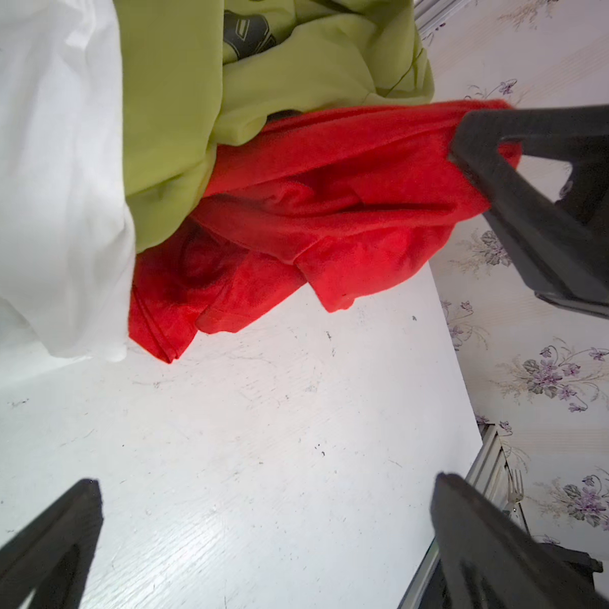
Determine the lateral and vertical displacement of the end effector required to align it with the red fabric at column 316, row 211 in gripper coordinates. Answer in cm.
2.2 centimetres right, then 5.3 centimetres up
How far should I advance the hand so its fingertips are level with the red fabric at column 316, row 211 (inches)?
Approximately 3.4 inches
